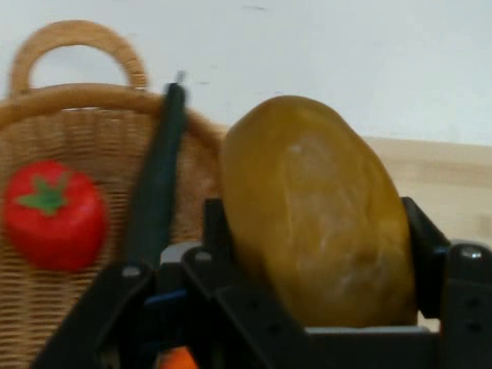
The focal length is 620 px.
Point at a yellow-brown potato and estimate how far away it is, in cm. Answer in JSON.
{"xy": [314, 210], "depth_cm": 15.0}
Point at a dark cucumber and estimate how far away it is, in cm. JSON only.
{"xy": [153, 196], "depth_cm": 42.5}
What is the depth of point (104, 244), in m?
0.462
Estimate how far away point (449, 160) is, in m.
0.544
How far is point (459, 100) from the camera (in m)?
0.602
